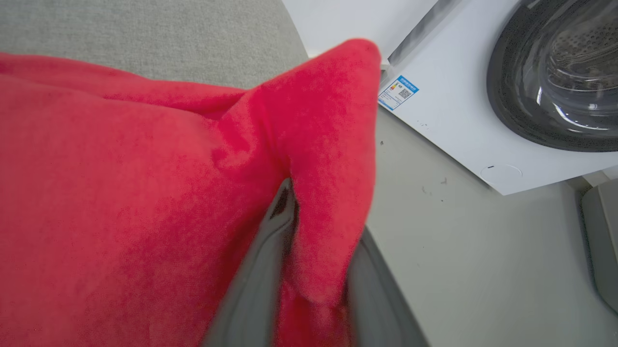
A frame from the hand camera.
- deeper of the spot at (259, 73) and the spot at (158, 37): The spot at (259, 73).
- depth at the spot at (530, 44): 46.0 centimeters.
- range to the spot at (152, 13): 15.8 centimeters.
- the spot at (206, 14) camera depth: 18.4 centimeters.
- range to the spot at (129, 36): 14.2 centimeters.
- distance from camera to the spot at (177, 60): 15.1 centimeters.
